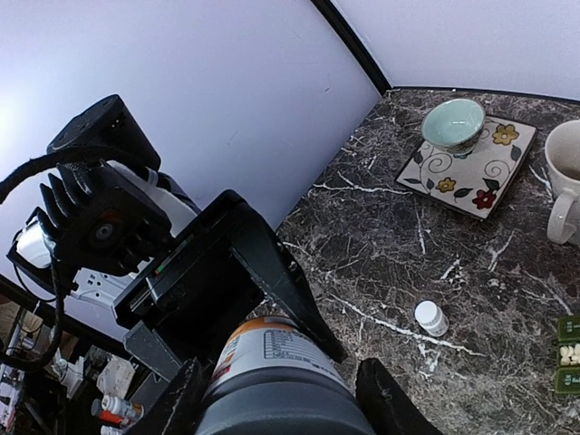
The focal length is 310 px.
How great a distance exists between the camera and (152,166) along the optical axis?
19.6cm

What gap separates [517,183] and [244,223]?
44.9 cm

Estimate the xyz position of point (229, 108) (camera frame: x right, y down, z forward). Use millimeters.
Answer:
(-117, -247, 664)

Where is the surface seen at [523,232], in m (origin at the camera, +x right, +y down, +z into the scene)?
(0.336, 0.020, 0.342)

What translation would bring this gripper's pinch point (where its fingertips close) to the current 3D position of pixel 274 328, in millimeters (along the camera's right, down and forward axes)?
(-3, -6, 29)

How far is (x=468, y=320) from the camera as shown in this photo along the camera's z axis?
33.9 centimetres

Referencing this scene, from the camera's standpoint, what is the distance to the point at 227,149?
27.17 inches

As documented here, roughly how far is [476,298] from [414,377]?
13.1 centimetres

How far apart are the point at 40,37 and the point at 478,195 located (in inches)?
33.91

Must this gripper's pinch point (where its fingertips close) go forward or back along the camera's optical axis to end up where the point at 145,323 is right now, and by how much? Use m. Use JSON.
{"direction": "forward", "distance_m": 0.046}

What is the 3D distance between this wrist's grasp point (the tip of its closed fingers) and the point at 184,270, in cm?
7.8

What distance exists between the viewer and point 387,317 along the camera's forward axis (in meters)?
0.424

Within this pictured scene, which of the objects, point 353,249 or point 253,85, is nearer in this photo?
point 353,249

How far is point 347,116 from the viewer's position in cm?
81.0

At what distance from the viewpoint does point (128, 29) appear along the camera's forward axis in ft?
1.664

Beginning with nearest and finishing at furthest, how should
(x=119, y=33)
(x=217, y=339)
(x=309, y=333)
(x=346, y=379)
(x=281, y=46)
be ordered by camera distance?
(x=309, y=333) < (x=217, y=339) < (x=346, y=379) < (x=119, y=33) < (x=281, y=46)

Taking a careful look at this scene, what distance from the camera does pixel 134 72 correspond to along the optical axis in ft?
1.788

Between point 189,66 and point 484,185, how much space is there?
0.611 m

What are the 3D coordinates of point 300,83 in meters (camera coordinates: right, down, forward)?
(0.047, -0.334, 0.724)

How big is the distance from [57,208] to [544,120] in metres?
0.637

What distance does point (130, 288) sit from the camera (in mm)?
155

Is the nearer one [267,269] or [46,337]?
[267,269]

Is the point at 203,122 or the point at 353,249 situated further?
the point at 203,122

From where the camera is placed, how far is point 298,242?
663mm

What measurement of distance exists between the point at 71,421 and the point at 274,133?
1.338m

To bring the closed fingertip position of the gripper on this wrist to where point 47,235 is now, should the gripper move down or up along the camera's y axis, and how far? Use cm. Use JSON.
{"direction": "up", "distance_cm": 4.6}

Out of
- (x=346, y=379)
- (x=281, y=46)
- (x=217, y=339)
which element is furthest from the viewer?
(x=281, y=46)
